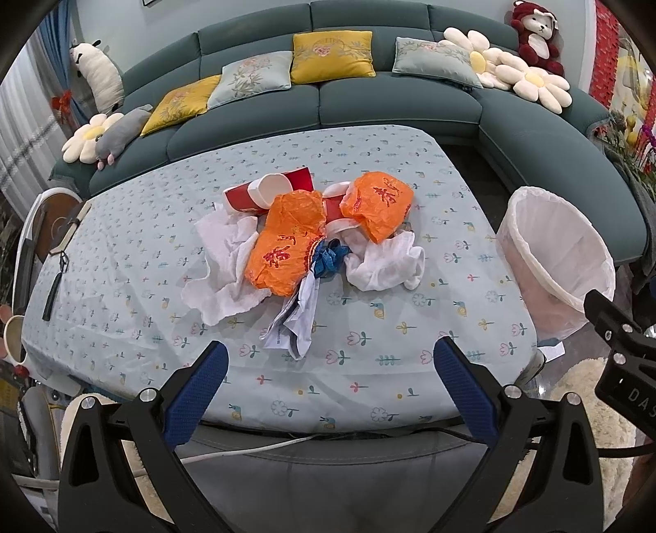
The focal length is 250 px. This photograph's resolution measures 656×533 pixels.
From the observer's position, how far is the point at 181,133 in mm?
881

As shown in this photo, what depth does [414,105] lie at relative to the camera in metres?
0.803

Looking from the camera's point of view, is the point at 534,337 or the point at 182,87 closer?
the point at 534,337

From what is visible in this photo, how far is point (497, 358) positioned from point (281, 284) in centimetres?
24.6

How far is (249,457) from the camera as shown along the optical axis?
184 millimetres

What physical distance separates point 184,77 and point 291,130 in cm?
100.0

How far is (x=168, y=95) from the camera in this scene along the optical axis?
97.5cm

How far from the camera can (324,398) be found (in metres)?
0.223

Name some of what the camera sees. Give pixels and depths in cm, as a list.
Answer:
- crumpled paper [299,315]: 24.1 cm
- table [122,287]: 33.4 cm

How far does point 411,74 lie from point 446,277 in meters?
1.092

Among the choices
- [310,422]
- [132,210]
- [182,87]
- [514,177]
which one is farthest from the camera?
[182,87]

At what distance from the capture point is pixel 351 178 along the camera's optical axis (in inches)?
16.11

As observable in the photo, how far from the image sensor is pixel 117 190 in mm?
575

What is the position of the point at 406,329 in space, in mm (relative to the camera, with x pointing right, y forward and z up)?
(82, 254, -66)

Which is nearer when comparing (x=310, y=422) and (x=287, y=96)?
(x=310, y=422)

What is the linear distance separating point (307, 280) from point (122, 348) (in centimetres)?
30.4

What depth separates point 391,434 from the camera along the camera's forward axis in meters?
0.209

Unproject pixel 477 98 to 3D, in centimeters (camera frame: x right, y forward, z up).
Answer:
(67.7, 81.0, 76.4)
